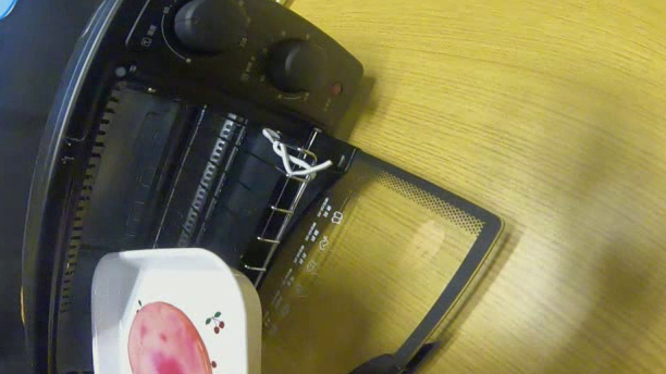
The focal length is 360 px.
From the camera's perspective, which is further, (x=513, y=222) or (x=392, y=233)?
(x=392, y=233)

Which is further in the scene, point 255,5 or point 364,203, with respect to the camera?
point 364,203

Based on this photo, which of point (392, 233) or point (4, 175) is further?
point (4, 175)

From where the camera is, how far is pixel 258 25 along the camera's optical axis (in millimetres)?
174

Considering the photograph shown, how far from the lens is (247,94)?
19.1 cm

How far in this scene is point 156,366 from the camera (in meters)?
0.160

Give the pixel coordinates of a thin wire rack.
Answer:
[286, 207]

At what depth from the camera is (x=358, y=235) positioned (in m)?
0.235

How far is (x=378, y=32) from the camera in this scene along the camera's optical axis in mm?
265

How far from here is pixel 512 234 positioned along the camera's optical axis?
0.179 meters

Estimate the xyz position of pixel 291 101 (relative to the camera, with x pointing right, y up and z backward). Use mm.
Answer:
(-23, 60, -211)

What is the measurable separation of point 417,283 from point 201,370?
13.5 cm

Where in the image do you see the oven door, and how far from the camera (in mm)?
(395, 250), 218 mm

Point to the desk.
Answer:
[563, 114]

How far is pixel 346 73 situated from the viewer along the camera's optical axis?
22.9 centimetres

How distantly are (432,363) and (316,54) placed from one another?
0.215 m

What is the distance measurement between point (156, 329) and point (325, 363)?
0.120 m

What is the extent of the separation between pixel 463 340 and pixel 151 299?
0.605 feet

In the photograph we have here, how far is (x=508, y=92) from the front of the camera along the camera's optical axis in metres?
0.196

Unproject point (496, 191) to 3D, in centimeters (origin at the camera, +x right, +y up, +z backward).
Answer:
(9.4, 0.1, -19.0)
